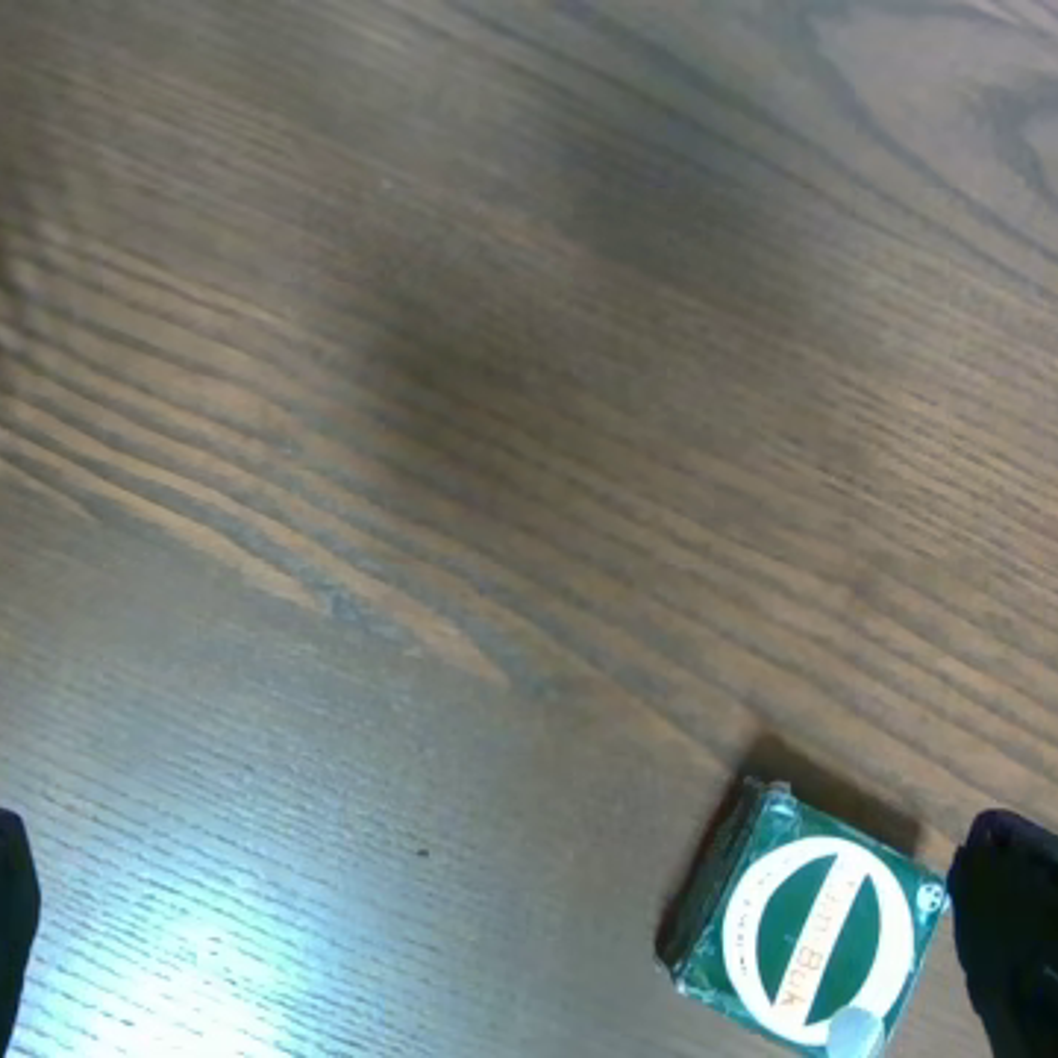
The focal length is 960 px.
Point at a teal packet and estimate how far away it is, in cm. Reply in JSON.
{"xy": [809, 906], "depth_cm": 26.8}
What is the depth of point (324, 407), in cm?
30.1
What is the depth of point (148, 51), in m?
0.312
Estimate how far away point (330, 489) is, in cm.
29.7
